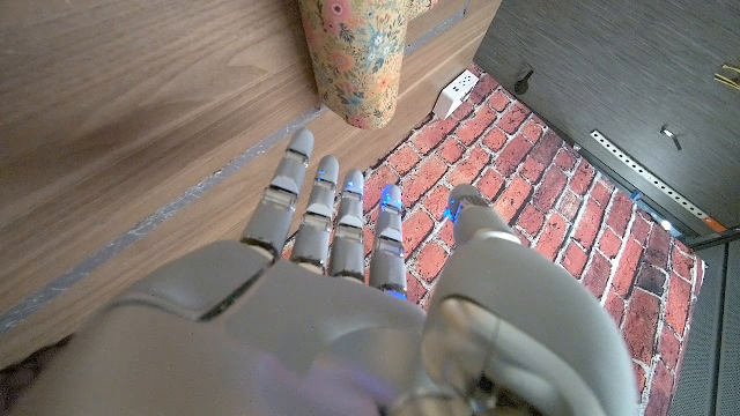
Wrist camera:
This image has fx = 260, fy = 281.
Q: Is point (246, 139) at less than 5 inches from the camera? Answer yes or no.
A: No.
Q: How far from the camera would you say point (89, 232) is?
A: 8 inches.
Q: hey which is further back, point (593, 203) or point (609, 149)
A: Point (609, 149).
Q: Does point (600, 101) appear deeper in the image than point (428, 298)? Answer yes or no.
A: Yes.
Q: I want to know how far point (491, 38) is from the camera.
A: 67 inches.
